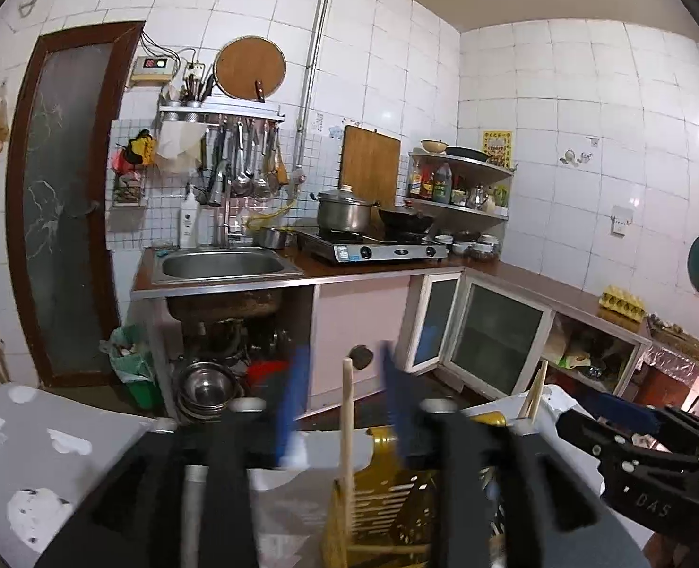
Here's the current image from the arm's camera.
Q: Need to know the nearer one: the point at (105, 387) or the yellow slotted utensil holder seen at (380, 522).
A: the yellow slotted utensil holder seen at (380, 522)
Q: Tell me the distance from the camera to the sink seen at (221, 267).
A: ~99.2 cm
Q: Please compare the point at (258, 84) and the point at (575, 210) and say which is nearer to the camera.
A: the point at (258, 84)
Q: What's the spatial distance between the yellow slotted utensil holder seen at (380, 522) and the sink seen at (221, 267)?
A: ~97.8 cm
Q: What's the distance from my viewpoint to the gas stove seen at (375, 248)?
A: ~121.1 cm
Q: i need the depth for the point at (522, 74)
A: ~144.0 cm
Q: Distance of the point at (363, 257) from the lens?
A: ~117.5 cm
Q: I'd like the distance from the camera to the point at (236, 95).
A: ~108.6 cm
